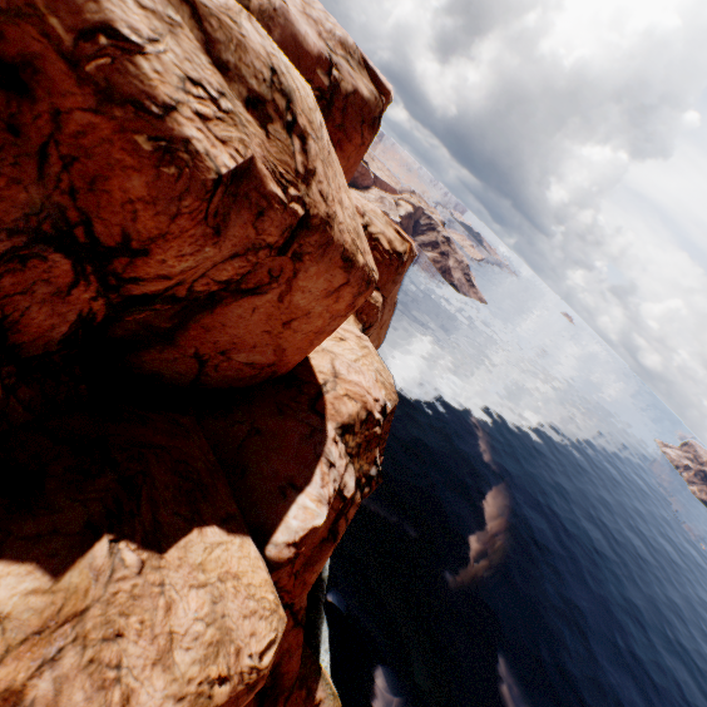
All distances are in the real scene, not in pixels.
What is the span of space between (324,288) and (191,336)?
19.0 feet

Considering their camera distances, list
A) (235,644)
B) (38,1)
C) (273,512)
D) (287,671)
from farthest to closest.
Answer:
(287,671) > (273,512) > (235,644) > (38,1)

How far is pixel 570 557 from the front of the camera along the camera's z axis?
201 feet

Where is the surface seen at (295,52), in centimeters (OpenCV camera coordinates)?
(-240, -1247, 1636)

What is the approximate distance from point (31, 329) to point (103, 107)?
5.36 metres

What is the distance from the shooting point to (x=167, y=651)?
10364 millimetres

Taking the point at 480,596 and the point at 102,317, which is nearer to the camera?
the point at 102,317

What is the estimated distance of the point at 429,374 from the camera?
7301 cm

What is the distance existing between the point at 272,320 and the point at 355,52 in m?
15.0

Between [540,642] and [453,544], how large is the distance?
1347 cm

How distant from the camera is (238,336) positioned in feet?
54.9

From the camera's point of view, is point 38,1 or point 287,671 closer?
point 38,1

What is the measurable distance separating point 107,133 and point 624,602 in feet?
275

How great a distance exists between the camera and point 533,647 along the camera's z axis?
140ft

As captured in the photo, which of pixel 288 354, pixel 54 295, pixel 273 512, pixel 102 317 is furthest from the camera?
pixel 288 354

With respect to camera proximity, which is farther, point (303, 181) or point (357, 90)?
point (357, 90)

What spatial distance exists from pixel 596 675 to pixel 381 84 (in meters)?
62.7

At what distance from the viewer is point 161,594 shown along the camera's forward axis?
10.7 meters

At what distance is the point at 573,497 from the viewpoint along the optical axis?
7822 cm

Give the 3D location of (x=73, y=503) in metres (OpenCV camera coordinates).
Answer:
(-6.42, 3.42, 9.25)

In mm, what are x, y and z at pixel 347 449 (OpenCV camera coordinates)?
(-305, 5206, 21981)

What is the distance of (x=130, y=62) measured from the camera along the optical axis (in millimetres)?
8452

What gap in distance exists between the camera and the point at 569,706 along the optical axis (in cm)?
4044
